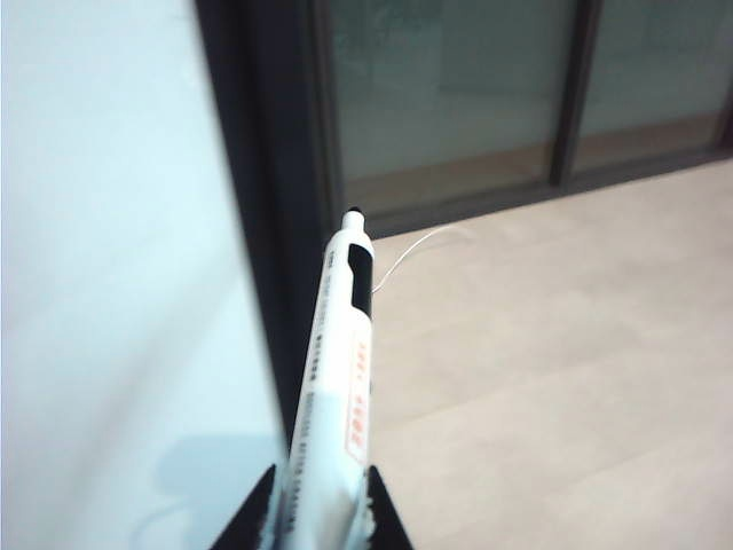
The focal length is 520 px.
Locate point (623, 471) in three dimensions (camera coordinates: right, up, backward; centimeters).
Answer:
(60.0, -47.5, -125.4)

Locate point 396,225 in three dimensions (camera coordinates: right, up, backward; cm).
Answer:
(10.1, 20.5, -221.3)

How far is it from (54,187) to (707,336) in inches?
74.77

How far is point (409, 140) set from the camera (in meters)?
2.060

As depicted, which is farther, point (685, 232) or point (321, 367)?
point (685, 232)

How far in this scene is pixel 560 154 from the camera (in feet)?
7.675

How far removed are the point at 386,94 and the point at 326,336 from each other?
192.0 cm

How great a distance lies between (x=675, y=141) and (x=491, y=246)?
4.134 feet

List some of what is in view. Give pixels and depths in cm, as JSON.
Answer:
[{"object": "marker pen", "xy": [338, 354], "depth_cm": 12.1}]

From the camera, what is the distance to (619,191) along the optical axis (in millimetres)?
2575

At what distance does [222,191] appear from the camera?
0.733 ft

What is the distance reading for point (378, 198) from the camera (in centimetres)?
216.1

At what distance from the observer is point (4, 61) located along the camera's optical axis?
168mm

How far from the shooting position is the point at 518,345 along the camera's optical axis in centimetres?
164.9

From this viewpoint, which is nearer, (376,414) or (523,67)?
(376,414)

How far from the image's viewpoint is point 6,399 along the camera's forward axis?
9.16 inches

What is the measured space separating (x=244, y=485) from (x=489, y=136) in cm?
207.1

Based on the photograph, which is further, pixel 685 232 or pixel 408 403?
pixel 685 232
